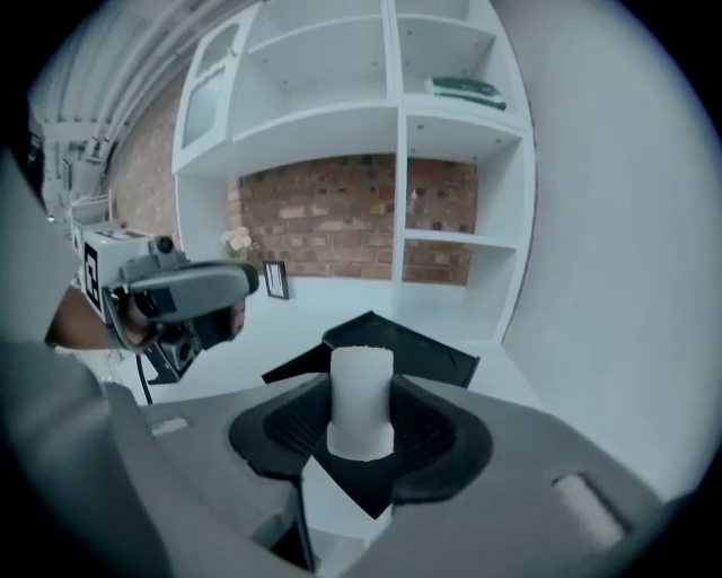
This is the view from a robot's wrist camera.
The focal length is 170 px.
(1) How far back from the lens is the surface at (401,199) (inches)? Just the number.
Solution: 12.0
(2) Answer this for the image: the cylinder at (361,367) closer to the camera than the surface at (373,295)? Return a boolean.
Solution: true
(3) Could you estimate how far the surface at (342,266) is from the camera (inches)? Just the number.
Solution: 28.0
